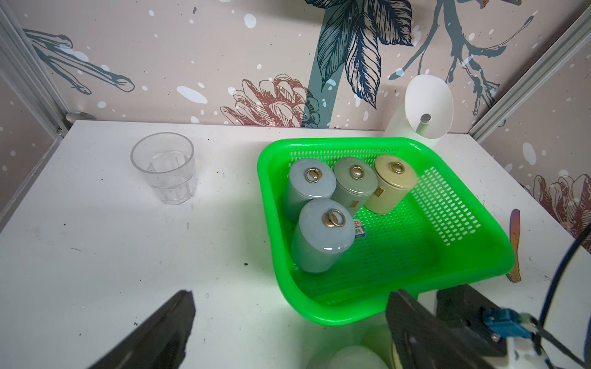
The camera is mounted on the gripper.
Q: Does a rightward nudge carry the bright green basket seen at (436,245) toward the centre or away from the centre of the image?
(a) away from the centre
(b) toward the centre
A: a
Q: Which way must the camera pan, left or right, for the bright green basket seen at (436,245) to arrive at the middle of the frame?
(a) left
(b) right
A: b
